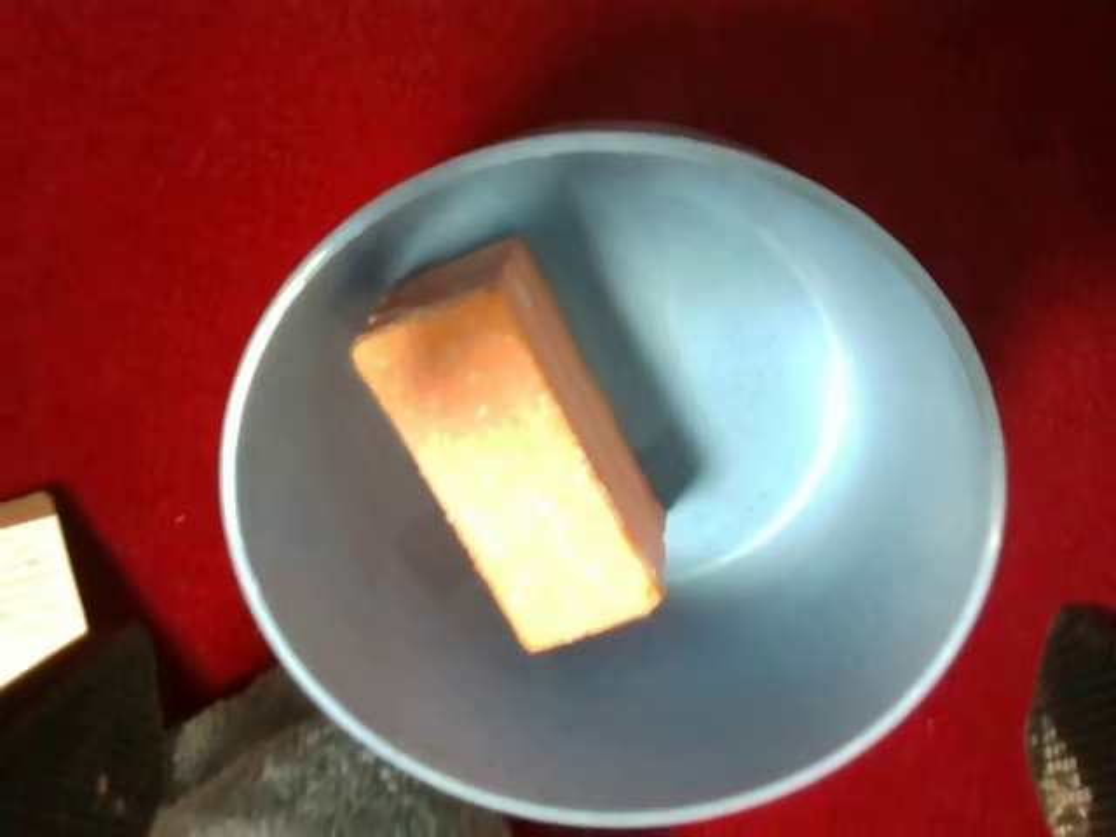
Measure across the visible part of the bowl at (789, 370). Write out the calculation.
Actual size ~ 11.5 cm
Edge pixels: (220, 477), (1003, 477)
Size in the image = 1003 - 220 = 783 px
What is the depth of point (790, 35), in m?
0.19
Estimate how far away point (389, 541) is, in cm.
20.6
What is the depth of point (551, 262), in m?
0.20
